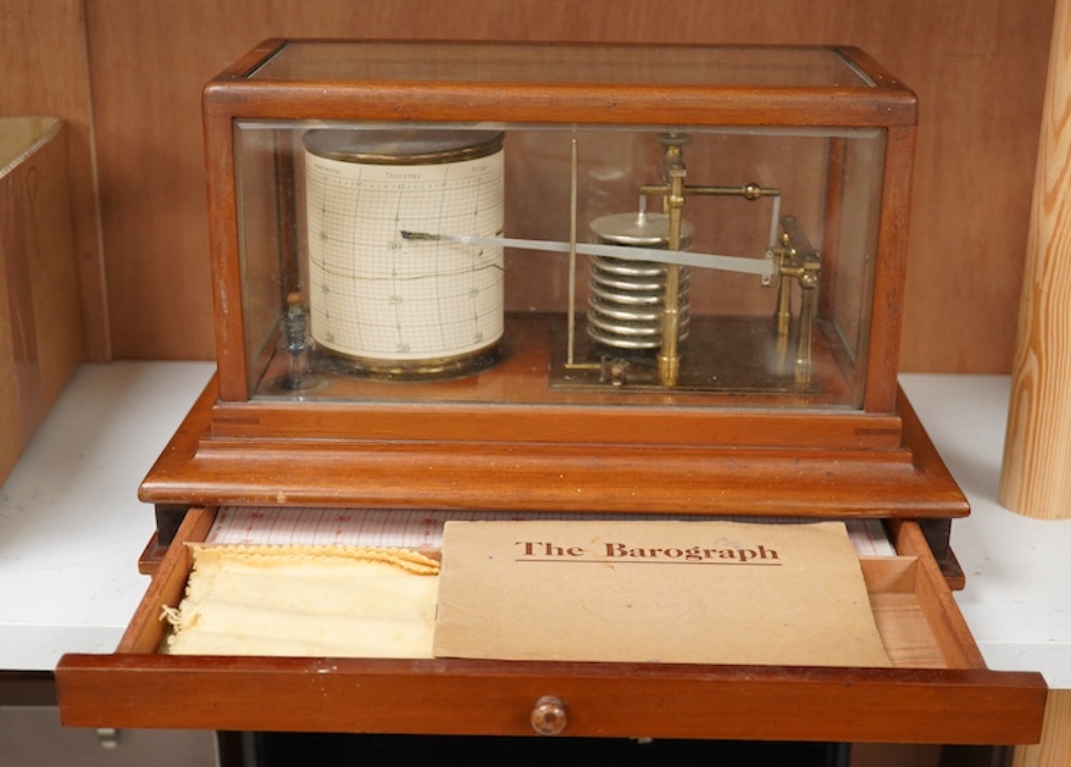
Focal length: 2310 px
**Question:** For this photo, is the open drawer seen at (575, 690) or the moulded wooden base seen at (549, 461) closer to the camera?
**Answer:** That would be the open drawer.

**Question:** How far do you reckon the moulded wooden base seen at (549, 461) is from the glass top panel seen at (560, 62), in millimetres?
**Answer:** Estimated: 181 millimetres.

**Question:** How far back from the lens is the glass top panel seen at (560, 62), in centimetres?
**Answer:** 103.6 centimetres.

